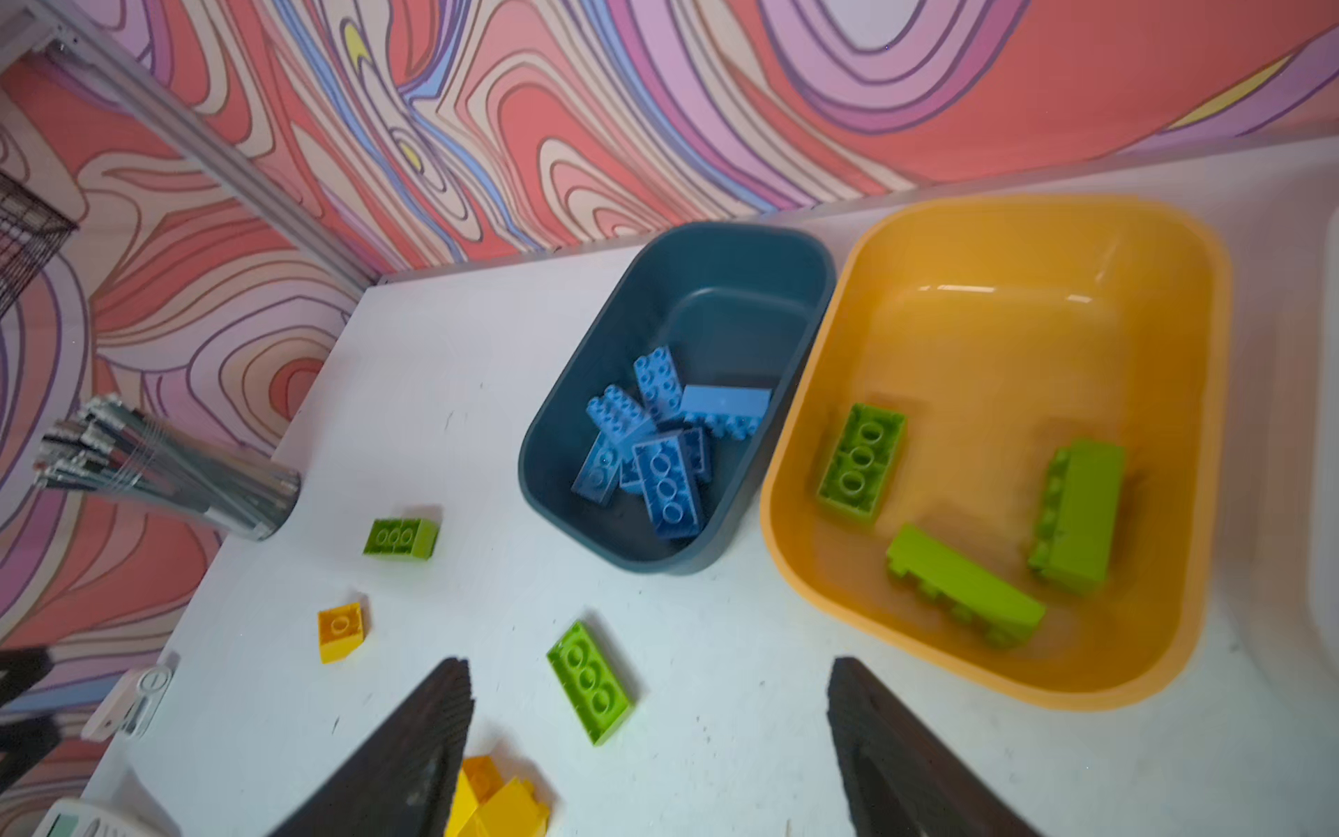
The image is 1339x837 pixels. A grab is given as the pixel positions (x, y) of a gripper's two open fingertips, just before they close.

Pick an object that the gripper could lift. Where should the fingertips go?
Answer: [[396, 575], [416, 514]]

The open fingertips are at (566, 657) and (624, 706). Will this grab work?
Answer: No

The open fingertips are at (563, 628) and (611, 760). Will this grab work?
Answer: Yes

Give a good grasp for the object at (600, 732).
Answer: [[565, 712], [623, 648]]

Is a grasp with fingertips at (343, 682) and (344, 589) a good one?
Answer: Yes

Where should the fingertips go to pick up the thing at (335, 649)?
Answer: [[343, 595], [346, 674]]

